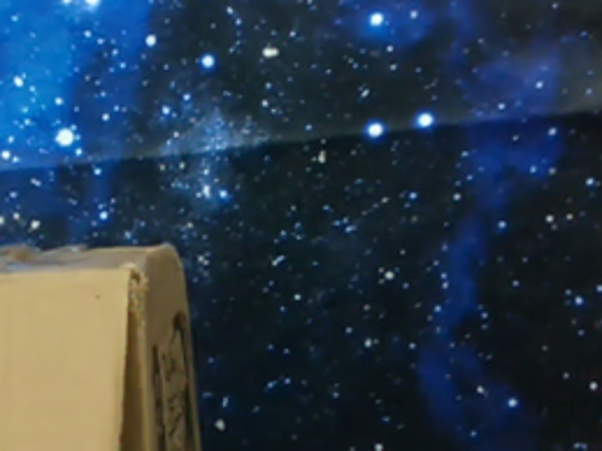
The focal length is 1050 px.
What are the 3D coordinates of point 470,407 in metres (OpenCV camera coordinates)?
(0.060, 0.065, 0.400)

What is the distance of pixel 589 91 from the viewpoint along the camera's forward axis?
39.5 centimetres

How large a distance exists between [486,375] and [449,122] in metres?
0.092

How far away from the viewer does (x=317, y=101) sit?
383 mm

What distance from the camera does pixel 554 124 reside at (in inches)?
15.54

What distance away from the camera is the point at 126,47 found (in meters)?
0.376

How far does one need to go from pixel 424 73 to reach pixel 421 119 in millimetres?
16

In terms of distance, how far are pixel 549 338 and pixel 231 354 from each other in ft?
0.372

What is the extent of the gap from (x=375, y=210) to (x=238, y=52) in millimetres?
74

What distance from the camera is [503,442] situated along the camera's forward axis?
40.2 centimetres

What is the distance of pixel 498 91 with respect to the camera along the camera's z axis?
0.392 metres

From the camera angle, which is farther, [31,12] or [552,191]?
[552,191]

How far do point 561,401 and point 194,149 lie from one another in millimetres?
160

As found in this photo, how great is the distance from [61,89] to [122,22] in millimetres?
32

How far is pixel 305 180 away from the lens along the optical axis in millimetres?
386

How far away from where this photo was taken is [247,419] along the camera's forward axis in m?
0.391

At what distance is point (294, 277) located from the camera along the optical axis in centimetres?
38.9

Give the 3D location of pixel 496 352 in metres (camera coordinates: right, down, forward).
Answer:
(0.069, 0.045, 0.399)

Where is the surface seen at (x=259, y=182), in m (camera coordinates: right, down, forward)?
(-0.015, -0.016, 0.384)
